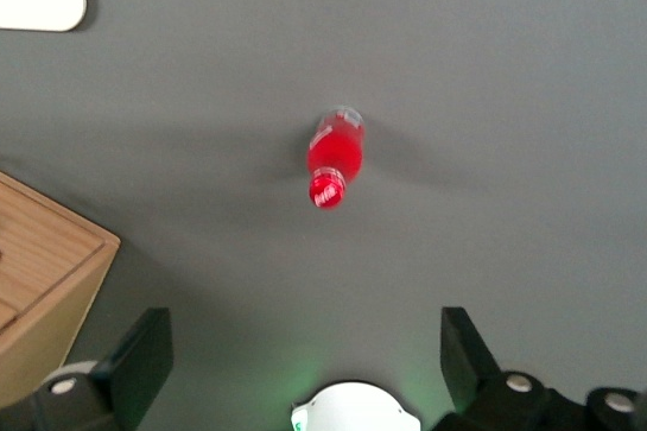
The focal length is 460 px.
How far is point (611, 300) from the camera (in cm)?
57.8
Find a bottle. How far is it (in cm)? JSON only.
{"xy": [336, 147], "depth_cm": 39.3}
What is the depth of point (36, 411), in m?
0.091
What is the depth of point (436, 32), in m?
0.486
